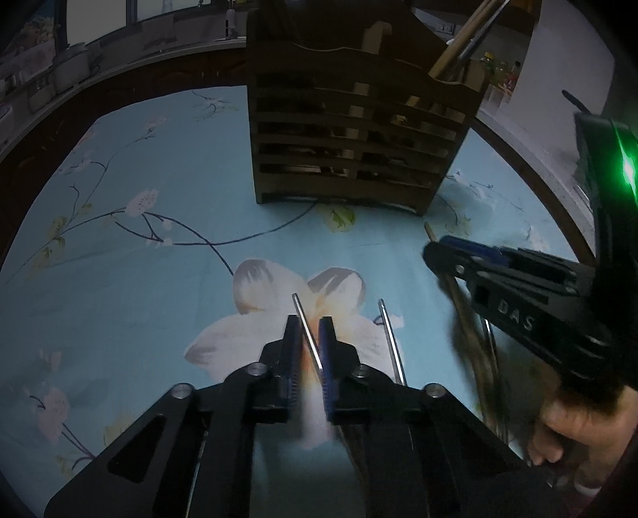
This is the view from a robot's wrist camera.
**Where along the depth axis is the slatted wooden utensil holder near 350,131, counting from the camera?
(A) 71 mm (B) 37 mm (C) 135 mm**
C

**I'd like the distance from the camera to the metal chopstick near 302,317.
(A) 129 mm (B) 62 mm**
A

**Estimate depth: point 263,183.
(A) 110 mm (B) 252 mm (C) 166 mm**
C

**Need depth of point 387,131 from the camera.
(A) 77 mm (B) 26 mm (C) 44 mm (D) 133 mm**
D

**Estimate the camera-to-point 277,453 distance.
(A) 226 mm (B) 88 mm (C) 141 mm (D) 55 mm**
B

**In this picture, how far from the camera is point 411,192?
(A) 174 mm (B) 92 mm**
A

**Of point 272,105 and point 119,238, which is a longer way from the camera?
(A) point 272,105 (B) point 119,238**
B

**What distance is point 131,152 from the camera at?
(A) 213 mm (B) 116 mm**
A

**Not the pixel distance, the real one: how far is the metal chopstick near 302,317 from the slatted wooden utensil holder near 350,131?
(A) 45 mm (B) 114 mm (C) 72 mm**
B

